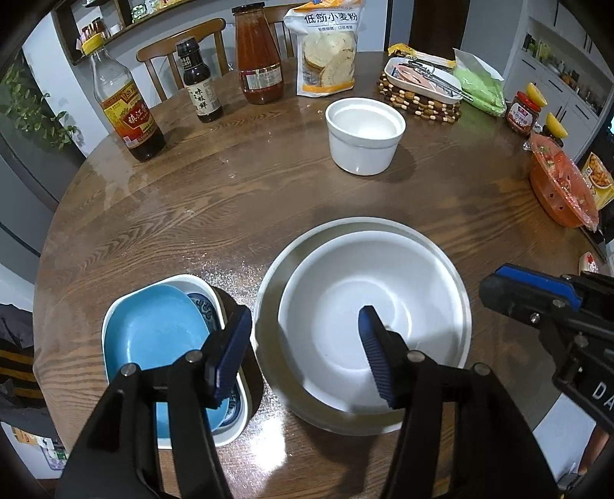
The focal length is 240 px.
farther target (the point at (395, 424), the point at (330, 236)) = the point at (330, 236)
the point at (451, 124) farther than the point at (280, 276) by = 0.160 m
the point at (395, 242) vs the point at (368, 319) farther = the point at (395, 242)
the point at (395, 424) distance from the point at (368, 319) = 0.073 m
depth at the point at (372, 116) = 0.238 m
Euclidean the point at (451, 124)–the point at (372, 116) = 0.201 m
